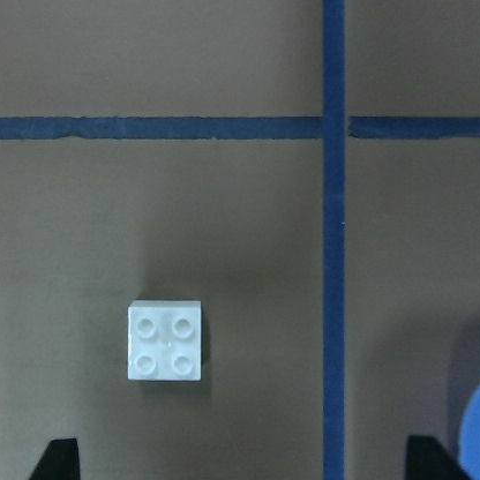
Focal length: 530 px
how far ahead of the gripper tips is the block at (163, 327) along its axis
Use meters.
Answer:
0.080
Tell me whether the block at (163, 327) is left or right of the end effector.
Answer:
left
